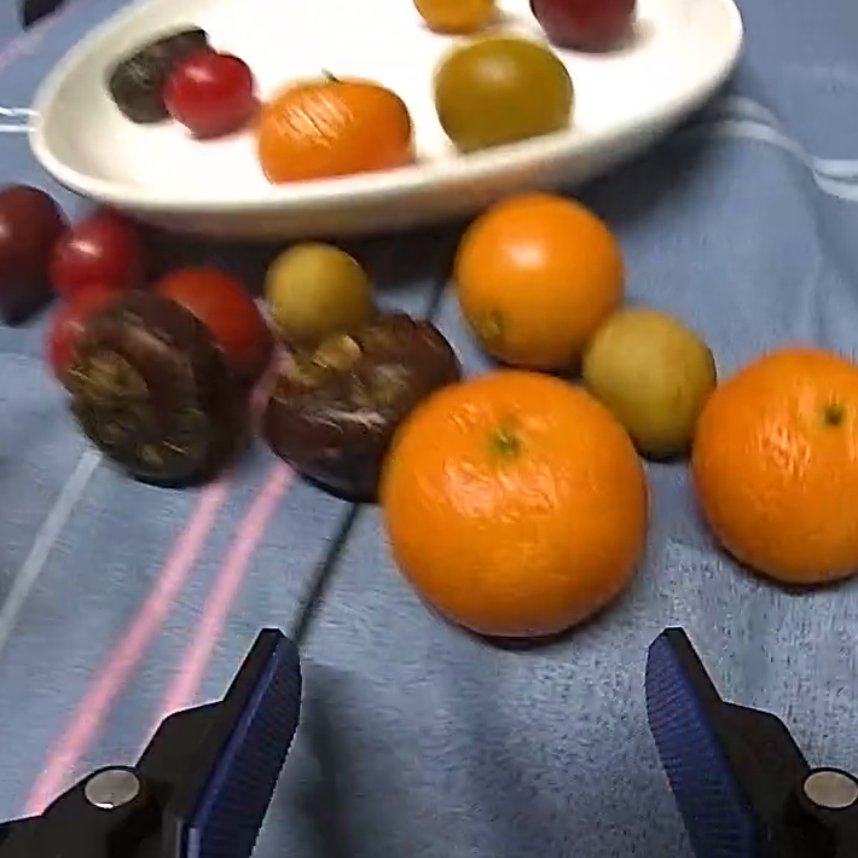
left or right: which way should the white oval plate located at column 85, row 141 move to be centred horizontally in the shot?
right

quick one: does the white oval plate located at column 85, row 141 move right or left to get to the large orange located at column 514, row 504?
right

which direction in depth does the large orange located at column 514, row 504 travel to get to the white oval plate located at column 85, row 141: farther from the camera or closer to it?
farther

